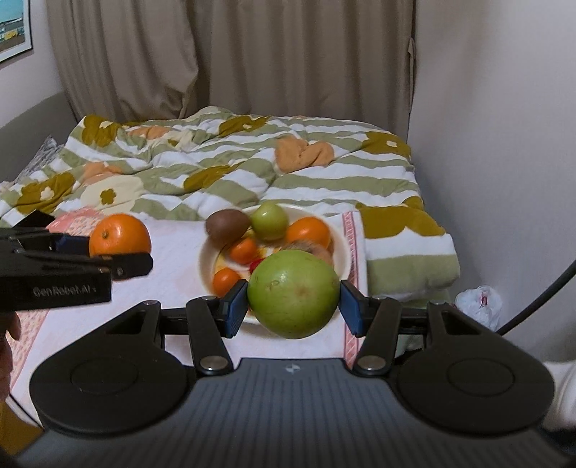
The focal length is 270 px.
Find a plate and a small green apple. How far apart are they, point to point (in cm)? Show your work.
Plate: at (346, 248), depth ≈ 34.5 cm
Small green apple: at (269, 220), depth ≈ 36.8 cm
Offset in the image plane ≈ 10.8 cm
Depth offset = 36.8 - 34.5 = 2.3 cm
Straight-line distance = √(offset in the image plane² + depth offset²) = √(10.8² + 2.3²) = 11.0 cm
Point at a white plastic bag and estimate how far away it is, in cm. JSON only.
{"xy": [479, 304], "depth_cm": 55.6}
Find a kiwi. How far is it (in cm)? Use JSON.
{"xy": [226, 225], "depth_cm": 34.0}
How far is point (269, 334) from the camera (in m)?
0.288
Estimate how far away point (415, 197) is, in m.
0.688
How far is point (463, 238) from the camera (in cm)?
75.5
